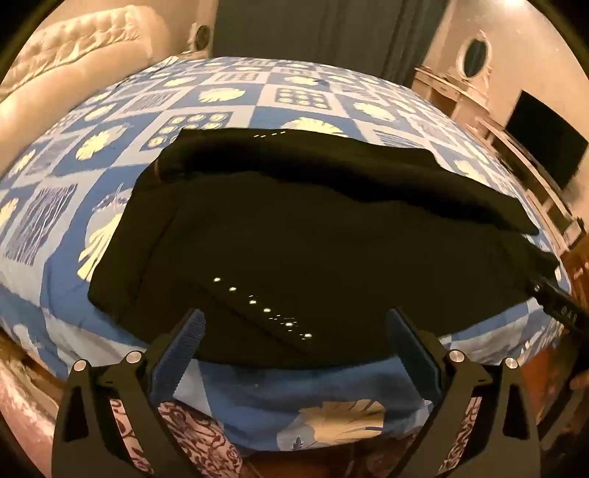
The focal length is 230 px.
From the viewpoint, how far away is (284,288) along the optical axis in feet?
0.541

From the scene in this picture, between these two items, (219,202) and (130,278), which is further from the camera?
(219,202)

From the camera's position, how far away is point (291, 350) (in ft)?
0.463

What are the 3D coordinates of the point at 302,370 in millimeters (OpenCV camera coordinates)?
(5, 87, 141)

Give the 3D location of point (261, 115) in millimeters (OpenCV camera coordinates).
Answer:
(-64, -254, 383)

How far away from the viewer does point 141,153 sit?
238mm

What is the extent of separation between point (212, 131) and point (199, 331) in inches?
8.99

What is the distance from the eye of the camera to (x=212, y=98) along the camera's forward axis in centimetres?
40.1

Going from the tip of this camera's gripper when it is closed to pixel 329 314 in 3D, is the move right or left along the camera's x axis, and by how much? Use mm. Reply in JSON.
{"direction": "right", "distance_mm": 26}

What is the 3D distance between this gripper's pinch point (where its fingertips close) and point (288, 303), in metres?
0.029

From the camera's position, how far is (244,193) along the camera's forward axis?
21.1cm

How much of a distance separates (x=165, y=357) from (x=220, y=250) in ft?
0.359

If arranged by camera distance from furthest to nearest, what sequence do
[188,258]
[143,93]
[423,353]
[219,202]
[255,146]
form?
1. [143,93]
2. [255,146]
3. [219,202]
4. [188,258]
5. [423,353]

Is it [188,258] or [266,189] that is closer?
[188,258]

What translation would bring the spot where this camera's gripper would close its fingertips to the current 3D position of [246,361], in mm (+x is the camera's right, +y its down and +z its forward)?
(-31, 41, 0)

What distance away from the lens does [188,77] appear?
50.3 centimetres

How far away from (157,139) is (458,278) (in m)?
0.438

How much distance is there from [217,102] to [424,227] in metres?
0.453

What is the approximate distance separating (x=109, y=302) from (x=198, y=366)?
0.272 ft

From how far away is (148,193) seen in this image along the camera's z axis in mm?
186

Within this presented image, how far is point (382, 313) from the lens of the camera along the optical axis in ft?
0.558

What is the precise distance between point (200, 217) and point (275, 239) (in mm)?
69

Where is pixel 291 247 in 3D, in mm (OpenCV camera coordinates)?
(-3, 1, 187)

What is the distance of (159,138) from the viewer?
267 millimetres

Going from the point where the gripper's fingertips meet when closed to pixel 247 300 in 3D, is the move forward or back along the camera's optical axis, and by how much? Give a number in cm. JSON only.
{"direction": "forward", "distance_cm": 2.3}

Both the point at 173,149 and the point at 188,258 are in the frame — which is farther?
the point at 173,149

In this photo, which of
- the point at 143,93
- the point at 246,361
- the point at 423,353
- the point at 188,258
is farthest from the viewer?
the point at 143,93
